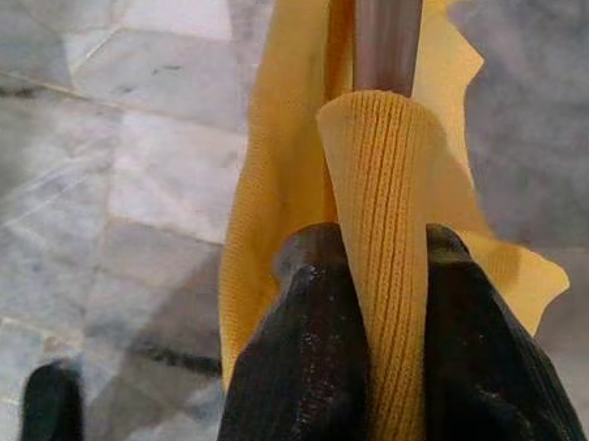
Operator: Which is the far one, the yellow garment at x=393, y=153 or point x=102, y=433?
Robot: point x=102, y=433
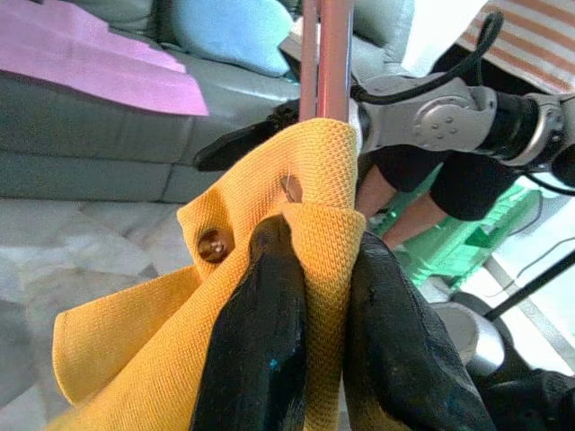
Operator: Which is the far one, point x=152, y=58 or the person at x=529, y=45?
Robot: point x=152, y=58
